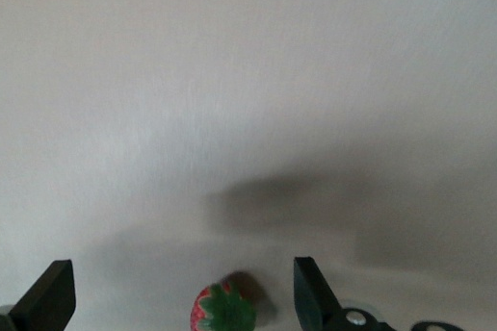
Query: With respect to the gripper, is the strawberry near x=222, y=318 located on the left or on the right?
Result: I'd say right.
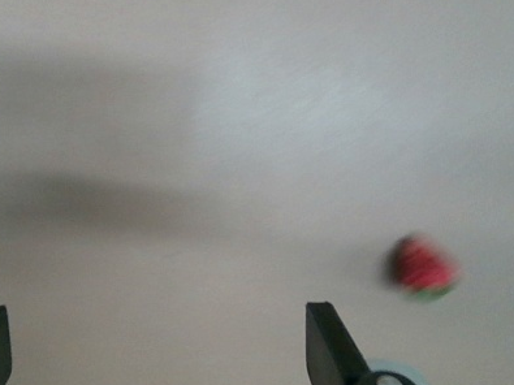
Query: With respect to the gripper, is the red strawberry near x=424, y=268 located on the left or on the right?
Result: I'd say right.
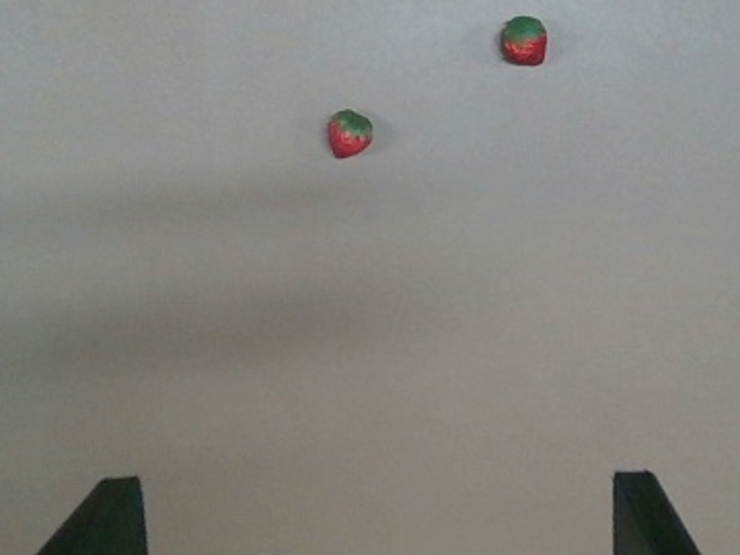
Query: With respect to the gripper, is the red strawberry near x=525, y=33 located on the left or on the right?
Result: I'd say right.
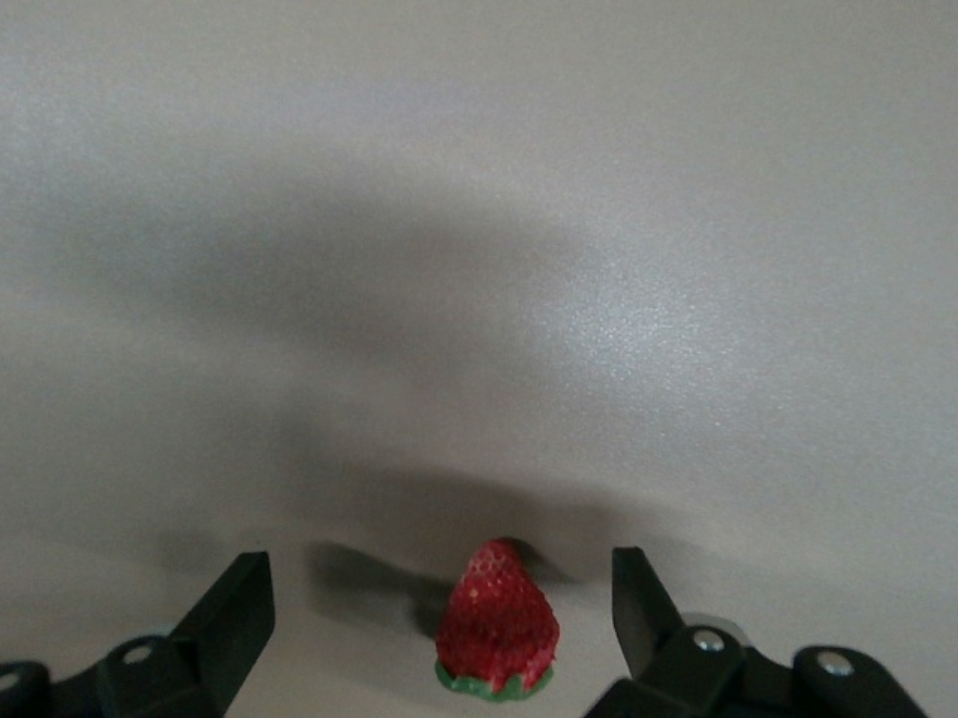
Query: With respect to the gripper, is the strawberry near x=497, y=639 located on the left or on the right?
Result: I'd say right.
